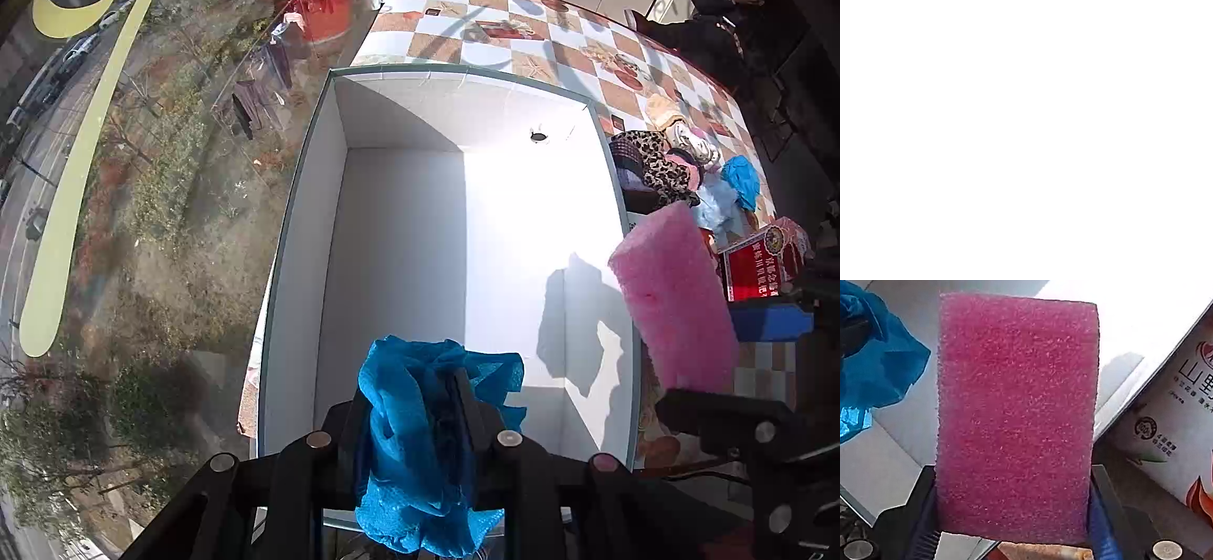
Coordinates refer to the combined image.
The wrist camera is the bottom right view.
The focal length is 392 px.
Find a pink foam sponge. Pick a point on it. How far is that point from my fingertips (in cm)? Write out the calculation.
Where the fingertips would meet: pixel (1017, 482), depth ≈ 12.9 cm
Pink foam sponge: pixel (1017, 411), depth ≈ 10.3 cm
Ahead = object depth − fingertip depth = 10.3 − 12.9 = -2.6 cm
Right of the fingertips ≈ 0.0 cm
Down from the fingertips ≈ -2.7 cm
Straight-line distance = √(ahead² + right² + down²) = √((-2.6)² + 0.0² + (-2.7)²) = 3.7 cm
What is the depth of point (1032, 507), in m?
0.105
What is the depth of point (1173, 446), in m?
0.200
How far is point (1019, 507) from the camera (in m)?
0.105
